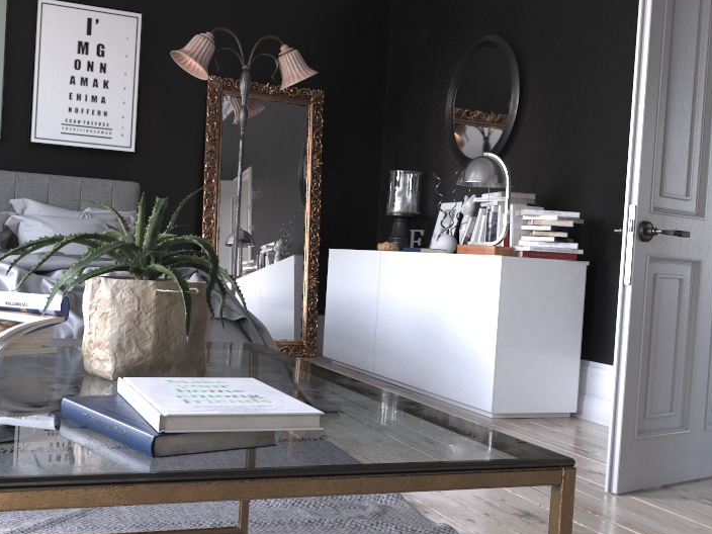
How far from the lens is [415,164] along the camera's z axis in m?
7.16

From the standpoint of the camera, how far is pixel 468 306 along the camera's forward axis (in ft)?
16.6

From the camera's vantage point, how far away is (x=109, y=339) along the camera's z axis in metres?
1.66

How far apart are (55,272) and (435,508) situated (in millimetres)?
2319

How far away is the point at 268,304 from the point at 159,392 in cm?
593

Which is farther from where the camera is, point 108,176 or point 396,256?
point 108,176

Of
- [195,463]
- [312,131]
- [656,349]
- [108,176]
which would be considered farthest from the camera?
[312,131]

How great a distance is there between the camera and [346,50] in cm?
756

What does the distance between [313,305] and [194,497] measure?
6.29 metres

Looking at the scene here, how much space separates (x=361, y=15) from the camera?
299 inches

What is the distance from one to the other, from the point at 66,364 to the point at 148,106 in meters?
5.34

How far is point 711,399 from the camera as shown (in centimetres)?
379

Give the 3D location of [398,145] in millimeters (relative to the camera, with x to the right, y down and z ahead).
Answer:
(352, -1005, 7436)

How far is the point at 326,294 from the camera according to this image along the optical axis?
7.56m

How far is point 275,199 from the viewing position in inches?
285

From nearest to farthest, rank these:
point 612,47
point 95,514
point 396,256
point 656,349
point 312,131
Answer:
point 95,514, point 656,349, point 612,47, point 396,256, point 312,131

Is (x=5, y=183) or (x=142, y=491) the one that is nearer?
(x=142, y=491)

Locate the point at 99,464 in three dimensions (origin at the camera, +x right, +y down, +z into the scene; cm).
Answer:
(-30, 23, 103)

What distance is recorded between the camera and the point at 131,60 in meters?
6.78

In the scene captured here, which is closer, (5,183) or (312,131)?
(5,183)

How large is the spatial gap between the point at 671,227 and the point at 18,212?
15.1ft

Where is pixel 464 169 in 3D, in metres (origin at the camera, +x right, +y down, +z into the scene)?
(0.62, -0.55, 5.14)

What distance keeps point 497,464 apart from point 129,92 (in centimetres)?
611
